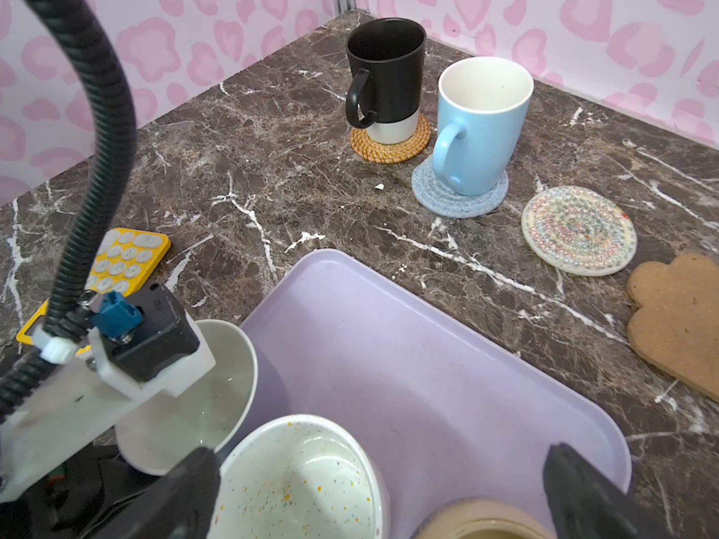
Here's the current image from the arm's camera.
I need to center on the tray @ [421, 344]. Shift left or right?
Right, no doubt.

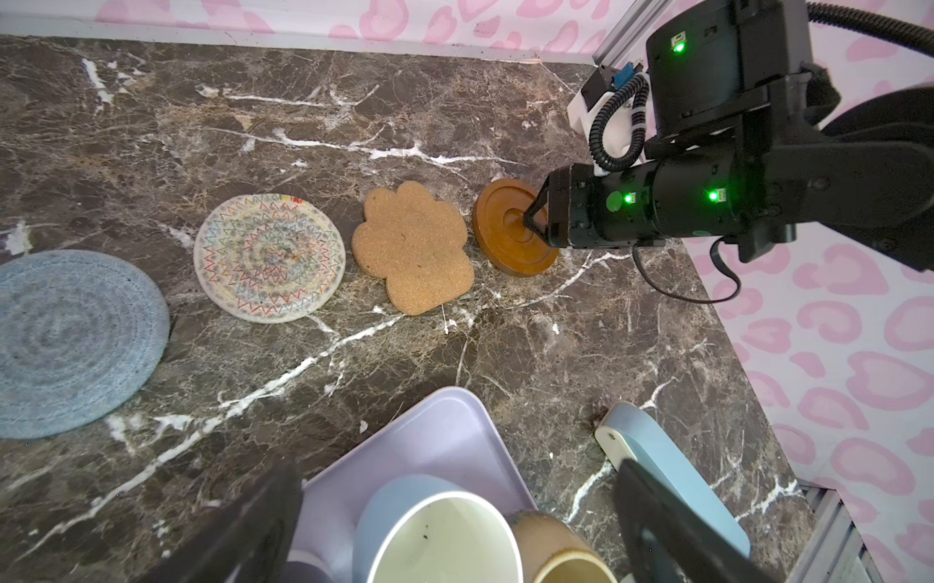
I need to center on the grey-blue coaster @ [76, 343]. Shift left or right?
Left, no doubt.

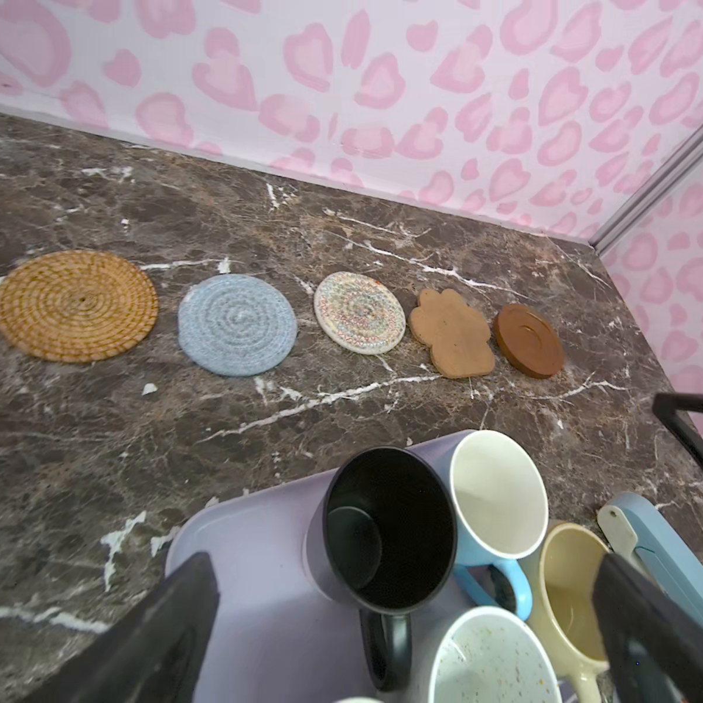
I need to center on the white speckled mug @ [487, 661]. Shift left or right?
Right, no doubt.

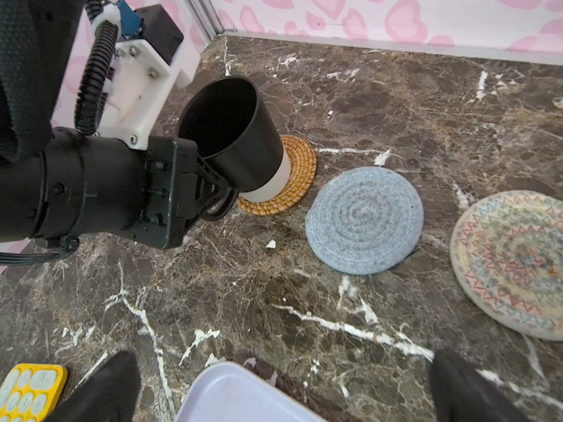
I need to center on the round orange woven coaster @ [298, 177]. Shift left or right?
Right, no doubt.

